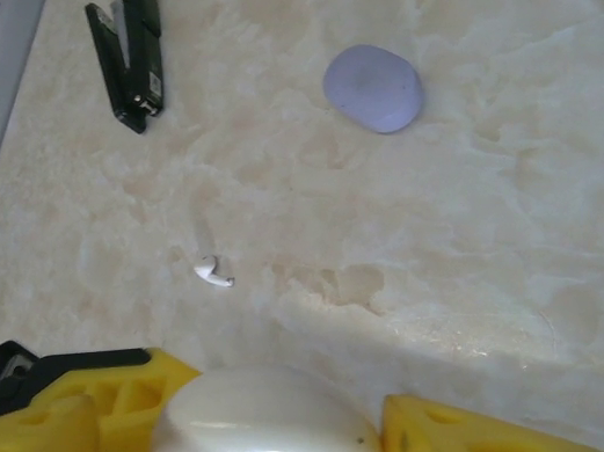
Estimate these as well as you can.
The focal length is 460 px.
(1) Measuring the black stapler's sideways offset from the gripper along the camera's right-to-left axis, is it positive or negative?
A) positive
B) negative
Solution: A
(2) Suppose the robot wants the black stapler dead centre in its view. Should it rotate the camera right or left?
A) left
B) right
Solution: A
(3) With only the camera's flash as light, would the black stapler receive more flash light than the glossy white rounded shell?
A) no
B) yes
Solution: A
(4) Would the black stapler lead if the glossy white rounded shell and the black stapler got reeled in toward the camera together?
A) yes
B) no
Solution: B
